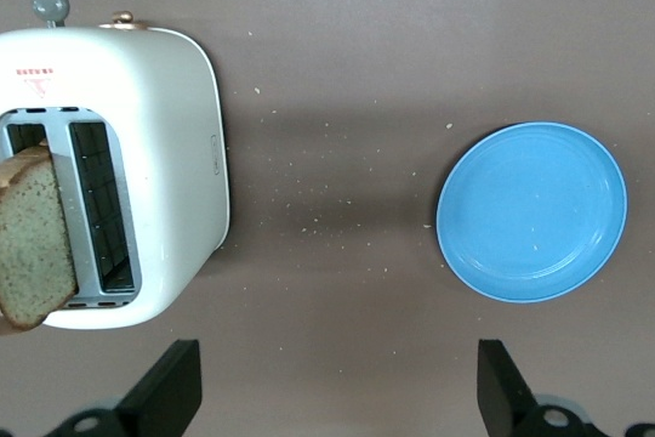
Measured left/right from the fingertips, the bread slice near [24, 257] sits two hundred nine millimetres to the left.
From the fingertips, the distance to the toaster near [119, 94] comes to two hundred forty millimetres.
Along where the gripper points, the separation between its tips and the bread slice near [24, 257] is one hundred thirty-one millimetres.
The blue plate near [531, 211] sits three hundred eighty-five millimetres from the gripper's fingertips.
